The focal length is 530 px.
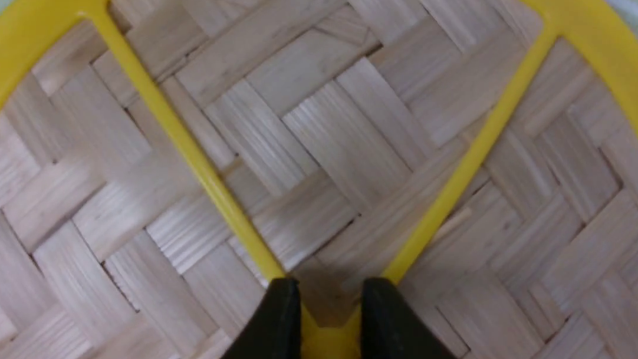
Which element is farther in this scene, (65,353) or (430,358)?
(65,353)

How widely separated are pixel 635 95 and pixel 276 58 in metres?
0.095

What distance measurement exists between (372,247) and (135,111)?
2.61 inches

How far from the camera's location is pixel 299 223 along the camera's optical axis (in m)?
0.127

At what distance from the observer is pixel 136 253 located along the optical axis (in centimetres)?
13.0

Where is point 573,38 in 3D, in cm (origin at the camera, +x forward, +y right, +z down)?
(14.0, 6.5, -3.6)

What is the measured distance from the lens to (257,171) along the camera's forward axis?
127 millimetres

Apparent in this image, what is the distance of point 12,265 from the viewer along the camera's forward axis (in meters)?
0.134

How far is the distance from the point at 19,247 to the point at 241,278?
0.057 m

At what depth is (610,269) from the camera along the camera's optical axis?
144mm

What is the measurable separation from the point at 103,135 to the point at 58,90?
1.6cm

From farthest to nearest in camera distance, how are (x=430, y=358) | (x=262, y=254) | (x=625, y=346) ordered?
1. (x=625, y=346)
2. (x=262, y=254)
3. (x=430, y=358)

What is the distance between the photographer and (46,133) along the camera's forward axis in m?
0.131

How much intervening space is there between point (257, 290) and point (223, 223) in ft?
0.059

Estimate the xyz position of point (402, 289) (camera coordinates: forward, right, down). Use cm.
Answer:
(13.0, 2.0, 2.7)

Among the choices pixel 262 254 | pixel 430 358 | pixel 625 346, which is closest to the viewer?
pixel 430 358

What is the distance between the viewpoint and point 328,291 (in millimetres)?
127

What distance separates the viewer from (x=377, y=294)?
0.346ft

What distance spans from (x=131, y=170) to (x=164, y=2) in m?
0.042

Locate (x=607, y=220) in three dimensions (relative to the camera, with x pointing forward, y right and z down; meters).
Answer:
(0.143, 0.076, 0.011)

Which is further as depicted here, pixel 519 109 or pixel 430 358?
pixel 519 109

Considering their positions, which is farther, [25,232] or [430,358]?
[25,232]

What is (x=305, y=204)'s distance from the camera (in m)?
0.127
